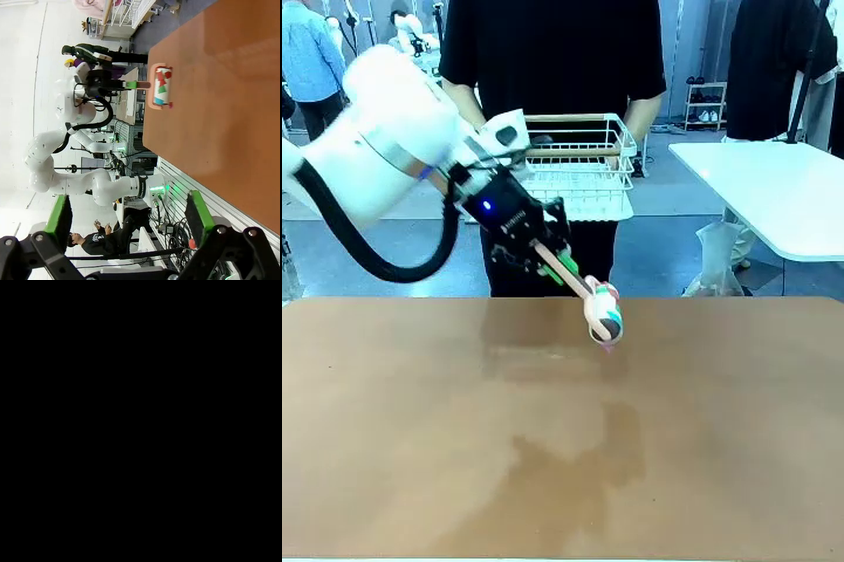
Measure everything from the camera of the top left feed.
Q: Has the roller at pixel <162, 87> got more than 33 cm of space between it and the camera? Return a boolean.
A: True
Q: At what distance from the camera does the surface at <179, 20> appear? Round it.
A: I'd estimate 232 cm.
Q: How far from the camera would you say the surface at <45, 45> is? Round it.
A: The camera is 326 cm from the surface at <45, 45>.
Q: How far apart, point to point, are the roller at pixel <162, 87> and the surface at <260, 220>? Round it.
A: They're about 44 cm apart.
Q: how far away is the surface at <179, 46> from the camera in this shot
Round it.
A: About 89 cm.
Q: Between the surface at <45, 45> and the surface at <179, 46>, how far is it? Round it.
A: Just about 327 cm.
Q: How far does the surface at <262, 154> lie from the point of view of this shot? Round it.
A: I'd say 43 cm.
